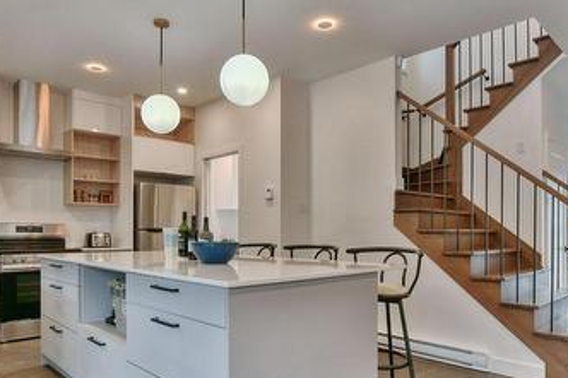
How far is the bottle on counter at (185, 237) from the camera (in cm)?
278.5
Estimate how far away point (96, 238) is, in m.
5.389
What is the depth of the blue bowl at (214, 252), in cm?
231.4
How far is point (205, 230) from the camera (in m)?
2.490
